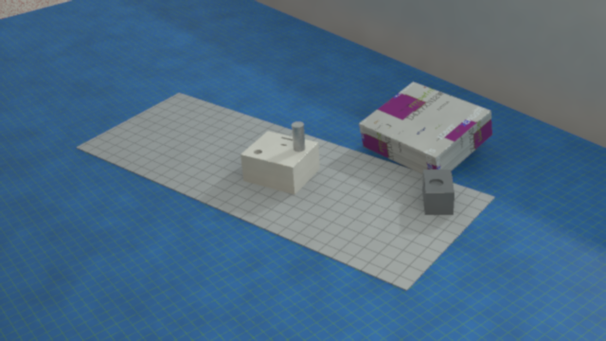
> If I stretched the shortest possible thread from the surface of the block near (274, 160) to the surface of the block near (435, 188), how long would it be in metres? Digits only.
0.167
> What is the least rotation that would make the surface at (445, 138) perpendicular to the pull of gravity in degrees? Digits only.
11
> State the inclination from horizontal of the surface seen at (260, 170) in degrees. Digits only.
90
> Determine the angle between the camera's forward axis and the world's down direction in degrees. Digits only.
58
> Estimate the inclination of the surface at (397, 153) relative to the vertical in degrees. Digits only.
11
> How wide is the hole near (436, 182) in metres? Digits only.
0.020
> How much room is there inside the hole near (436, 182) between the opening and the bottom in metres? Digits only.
0.005
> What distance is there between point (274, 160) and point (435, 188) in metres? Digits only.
0.239
